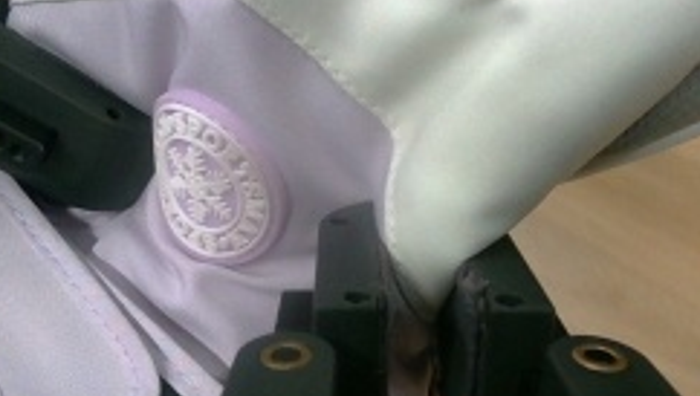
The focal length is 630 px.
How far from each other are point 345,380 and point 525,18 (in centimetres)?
4.8

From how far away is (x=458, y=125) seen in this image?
0.270 ft

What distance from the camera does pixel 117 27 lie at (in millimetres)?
95

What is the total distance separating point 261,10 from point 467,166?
0.034m

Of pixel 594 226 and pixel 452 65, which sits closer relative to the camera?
pixel 452 65

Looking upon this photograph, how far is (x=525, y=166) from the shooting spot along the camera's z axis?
8.1 cm

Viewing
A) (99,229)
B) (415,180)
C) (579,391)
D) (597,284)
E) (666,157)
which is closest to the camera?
(579,391)

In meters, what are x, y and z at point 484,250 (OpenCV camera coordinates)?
(0.020, 0.008, 0.092)

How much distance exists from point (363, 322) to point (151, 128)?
0.046 meters

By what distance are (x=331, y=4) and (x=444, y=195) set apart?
2.9cm

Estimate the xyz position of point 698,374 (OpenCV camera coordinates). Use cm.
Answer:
(13.0, 6.6, 23.1)

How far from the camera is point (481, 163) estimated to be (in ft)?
0.270

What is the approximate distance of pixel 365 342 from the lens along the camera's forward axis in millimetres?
77

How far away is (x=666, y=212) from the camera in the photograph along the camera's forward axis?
273 mm

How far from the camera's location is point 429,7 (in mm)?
79

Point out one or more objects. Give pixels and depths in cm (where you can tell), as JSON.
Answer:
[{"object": "glove", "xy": [310, 44], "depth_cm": 8.5}, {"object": "round lilac badge", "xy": [218, 177]}]

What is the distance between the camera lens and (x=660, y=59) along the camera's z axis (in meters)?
0.073

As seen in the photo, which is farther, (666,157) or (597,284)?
(666,157)
